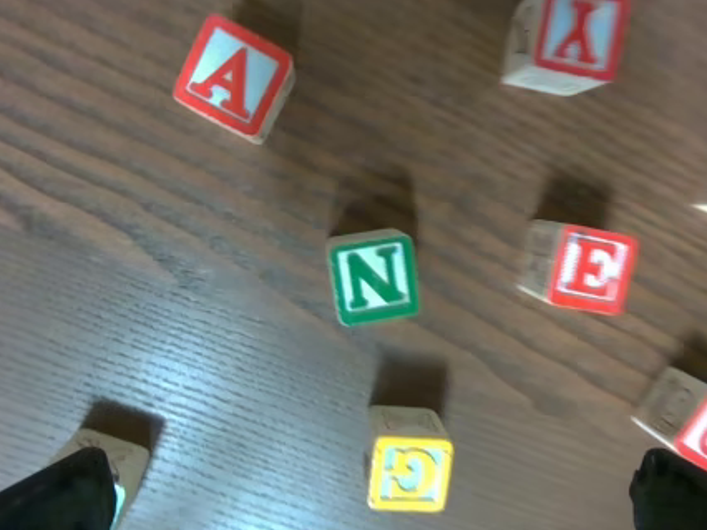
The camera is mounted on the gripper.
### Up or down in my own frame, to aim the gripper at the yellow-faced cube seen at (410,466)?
Down.

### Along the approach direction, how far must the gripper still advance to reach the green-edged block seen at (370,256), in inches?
4.1 in.

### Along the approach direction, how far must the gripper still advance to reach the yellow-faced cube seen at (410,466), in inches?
3.4 in.

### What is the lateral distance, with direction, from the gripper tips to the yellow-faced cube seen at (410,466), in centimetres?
Right by 1.7 cm.

